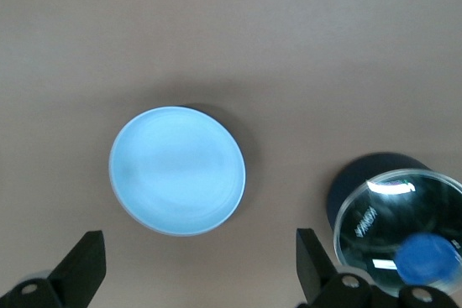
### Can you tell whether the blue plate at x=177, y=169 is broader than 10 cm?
Yes

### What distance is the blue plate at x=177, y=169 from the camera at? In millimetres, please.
The blue plate at x=177, y=169 sits about 491 mm away.

